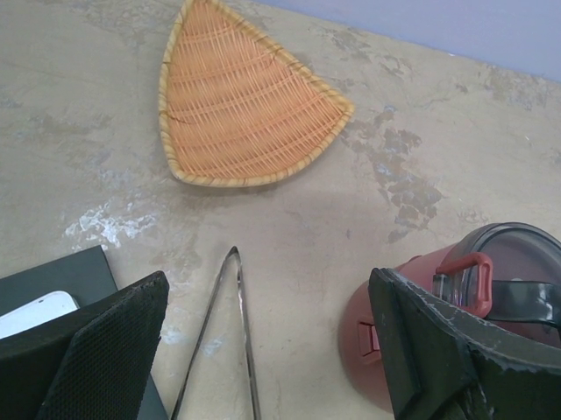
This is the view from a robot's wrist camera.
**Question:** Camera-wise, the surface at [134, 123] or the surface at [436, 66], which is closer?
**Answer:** The surface at [134, 123]

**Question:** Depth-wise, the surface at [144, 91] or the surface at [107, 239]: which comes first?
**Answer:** The surface at [107, 239]

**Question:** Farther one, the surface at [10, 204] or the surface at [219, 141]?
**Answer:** The surface at [219, 141]

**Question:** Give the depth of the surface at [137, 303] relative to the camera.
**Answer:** ~11.3cm

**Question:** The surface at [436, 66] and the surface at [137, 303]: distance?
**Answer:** ~62.2cm

